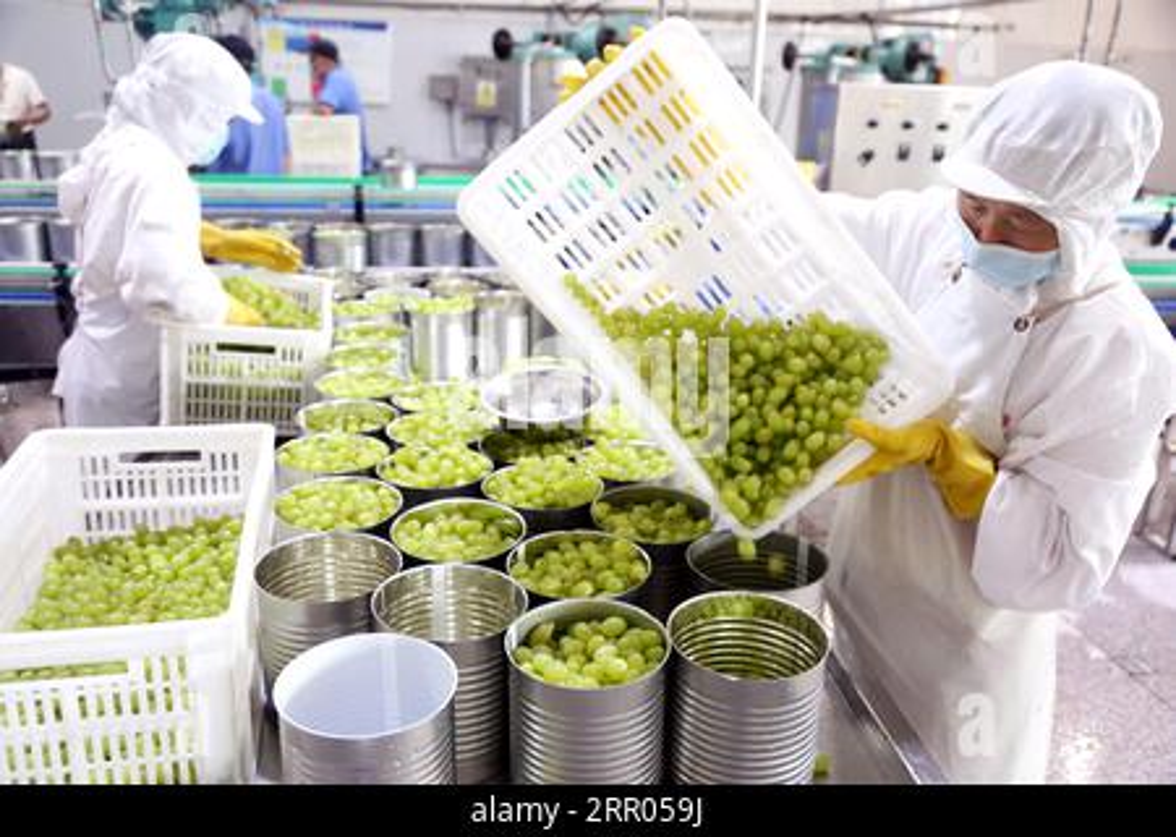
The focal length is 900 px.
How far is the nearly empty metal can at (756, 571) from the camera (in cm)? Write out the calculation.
Edge pixels: (686, 552), (824, 579)
True size ≈ 20.5 cm
Apparent size = √((824 - 686)² + (579 - 552)²) = 141 px
Distance from the camera = focal length · true size / apparent size = 900 · 20.5 / 141 = 130.9 cm
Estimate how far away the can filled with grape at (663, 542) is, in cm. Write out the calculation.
Edge pixels: (657, 484), (658, 618)
True size ≈ 19.9 cm
Apparent size = √((658 - 657)² + (618 - 484)²) = 134 px
Distance from the camera = focal length · true size / apparent size = 900 · 19.9 / 134 = 133.7 cm
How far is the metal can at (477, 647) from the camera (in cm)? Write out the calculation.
Edge pixels: (460, 563), (460, 784)
True size ≈ 27.6 cm
Apparent size = 784 - 563 = 221 px
Distance from the camera = focal length · true size / apparent size = 900 · 27.6 / 221 = 112.4 cm
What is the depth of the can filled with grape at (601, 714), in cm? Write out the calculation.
Edge pixels: (588, 598), (586, 784)
True size ≈ 20.2 cm
Apparent size = √((588 - 586)² + (784 - 598)²) = 186 px
Distance from the camera = focal length · true size / apparent size = 900 · 20.2 / 186 = 97.7 cm
